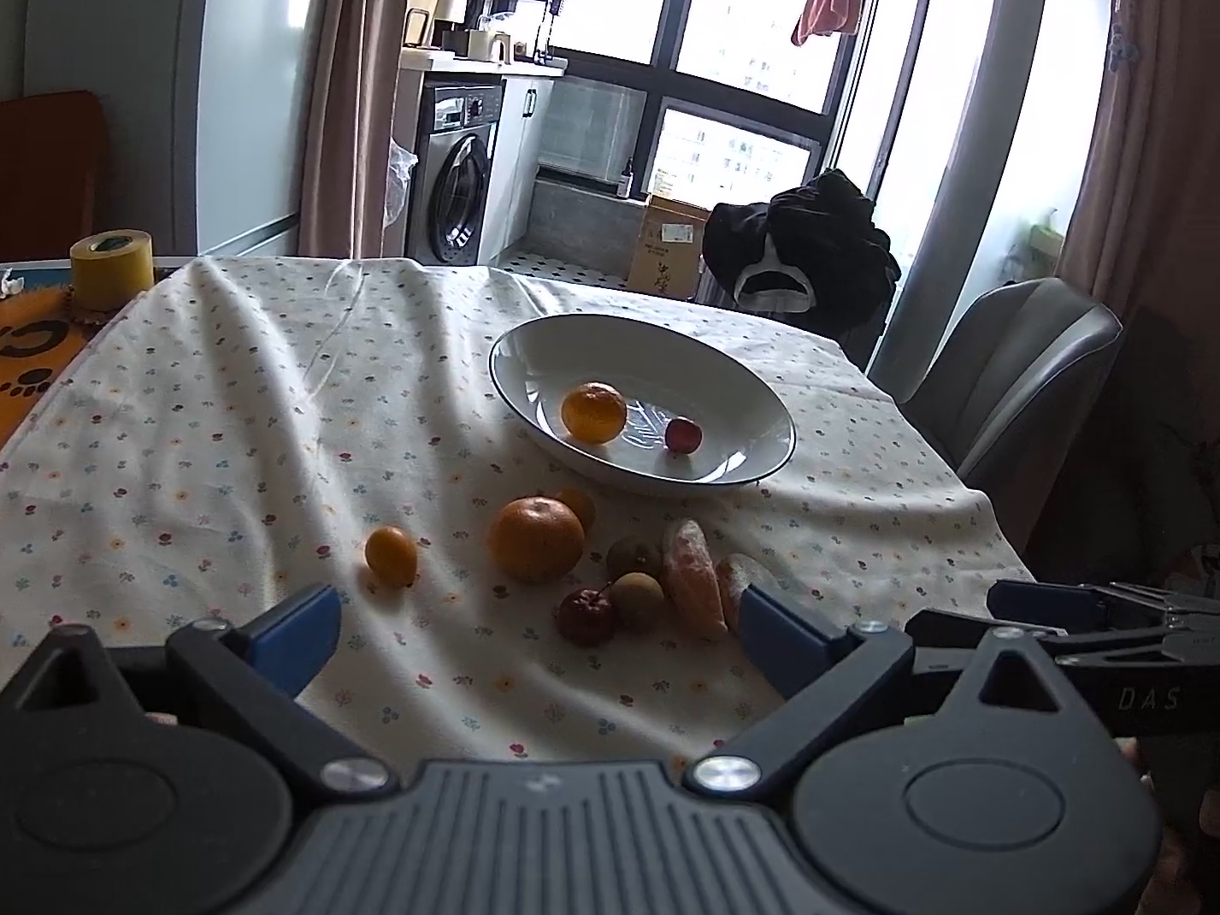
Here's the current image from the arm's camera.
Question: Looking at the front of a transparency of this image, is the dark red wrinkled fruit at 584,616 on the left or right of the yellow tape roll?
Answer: right

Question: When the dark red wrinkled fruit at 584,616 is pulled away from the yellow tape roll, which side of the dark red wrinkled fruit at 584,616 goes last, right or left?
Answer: left

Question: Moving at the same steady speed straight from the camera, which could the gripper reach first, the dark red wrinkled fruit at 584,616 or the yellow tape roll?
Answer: the dark red wrinkled fruit

